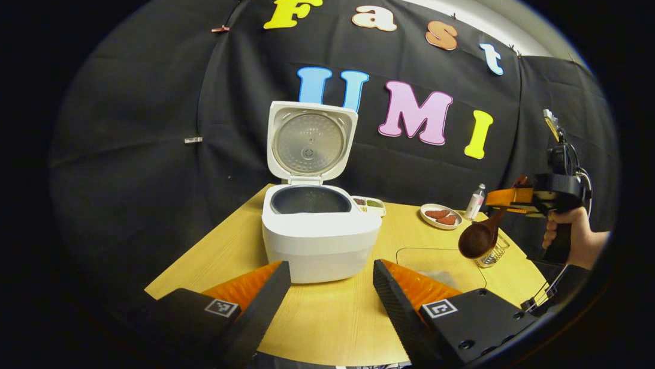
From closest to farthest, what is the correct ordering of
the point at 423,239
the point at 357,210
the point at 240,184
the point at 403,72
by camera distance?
the point at 357,210
the point at 423,239
the point at 403,72
the point at 240,184

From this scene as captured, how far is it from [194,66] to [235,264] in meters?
0.952

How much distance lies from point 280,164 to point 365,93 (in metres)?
0.558

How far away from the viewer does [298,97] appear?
795 mm

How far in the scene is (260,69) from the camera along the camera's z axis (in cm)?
73.2

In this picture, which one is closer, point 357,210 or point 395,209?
point 357,210

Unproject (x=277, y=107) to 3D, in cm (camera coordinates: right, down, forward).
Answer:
(-12.5, -21.6, 42.6)

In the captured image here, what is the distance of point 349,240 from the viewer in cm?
32.2

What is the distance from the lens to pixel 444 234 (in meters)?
0.615

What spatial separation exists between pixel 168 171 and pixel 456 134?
1.400 metres

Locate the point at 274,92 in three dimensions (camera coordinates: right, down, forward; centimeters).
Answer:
(-25.6, -49.7, 79.1)

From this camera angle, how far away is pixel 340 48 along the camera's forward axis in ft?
2.235

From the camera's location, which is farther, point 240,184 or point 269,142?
point 240,184

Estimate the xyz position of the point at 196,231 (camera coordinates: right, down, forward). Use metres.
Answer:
(-0.736, 0.311, 0.864)

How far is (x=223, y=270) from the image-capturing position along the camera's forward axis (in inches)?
13.98

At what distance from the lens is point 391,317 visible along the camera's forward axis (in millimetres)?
89

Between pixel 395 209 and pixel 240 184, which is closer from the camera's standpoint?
pixel 395 209

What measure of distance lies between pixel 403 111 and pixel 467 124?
373 millimetres

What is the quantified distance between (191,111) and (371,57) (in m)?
0.902

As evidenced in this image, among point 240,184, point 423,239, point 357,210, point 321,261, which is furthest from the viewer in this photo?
point 240,184

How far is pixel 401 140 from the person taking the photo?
831 millimetres

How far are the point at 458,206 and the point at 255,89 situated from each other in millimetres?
1308

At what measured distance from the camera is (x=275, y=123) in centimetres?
45.6
